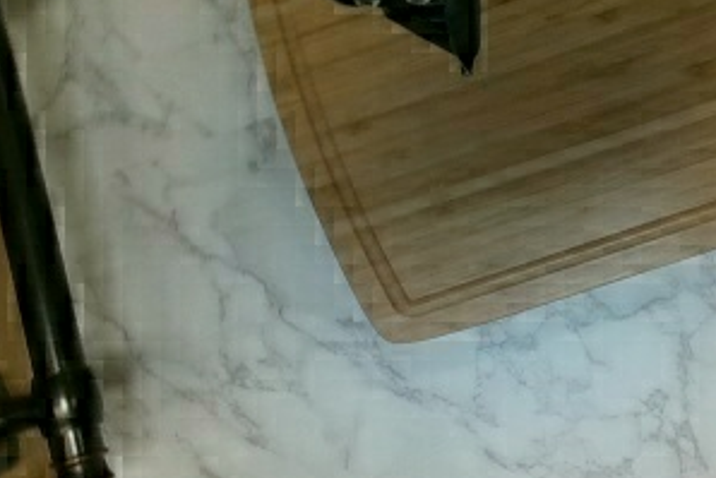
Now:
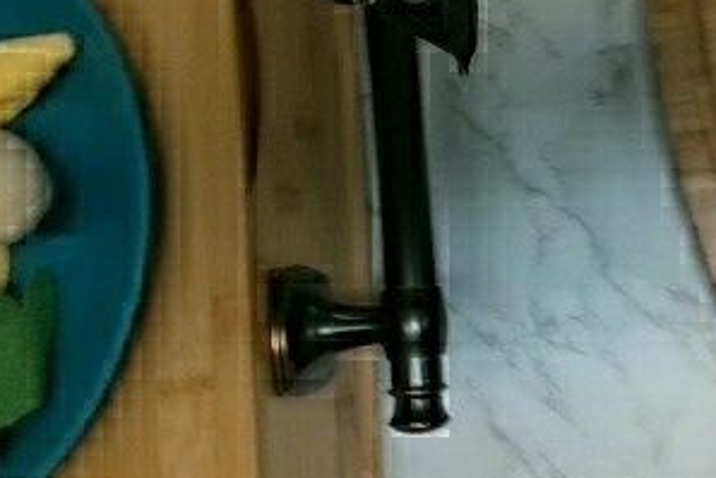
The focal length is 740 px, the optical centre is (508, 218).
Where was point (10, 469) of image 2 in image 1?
out of view
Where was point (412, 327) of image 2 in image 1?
[61, 407]
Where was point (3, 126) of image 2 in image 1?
out of view
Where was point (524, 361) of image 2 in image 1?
[224, 407]
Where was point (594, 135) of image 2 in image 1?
[253, 200]
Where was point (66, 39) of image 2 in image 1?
out of view
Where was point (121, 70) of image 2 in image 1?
out of view
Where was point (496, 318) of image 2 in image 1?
[193, 375]
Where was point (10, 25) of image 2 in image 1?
out of view
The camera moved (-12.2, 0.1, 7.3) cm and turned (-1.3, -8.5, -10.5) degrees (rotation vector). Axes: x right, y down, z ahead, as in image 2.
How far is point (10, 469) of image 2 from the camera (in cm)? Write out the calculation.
In image 1: out of view, so can't triangulate
Depth by eye ≈ 25.1 cm
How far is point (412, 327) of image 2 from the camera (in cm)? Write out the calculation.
In image 1: (61, 407)
Lens distortion: small
Corrected for the turn = (61, 407) rotated by (1.3, 8.5, 10.5) degrees = (178, 308)
Parallax in x = 178 - 412 = -234 px
Pixels from centre = 178 - 508 = -330 px
Depth = (focal length × move right - pixels from centre × move ahead) / parallax = (740 × (-12.2) - (-330) × 7.3) / (-234) = (-9028 - (-2409)) / (-234) = -6619 / (-234) = 28.3 cm
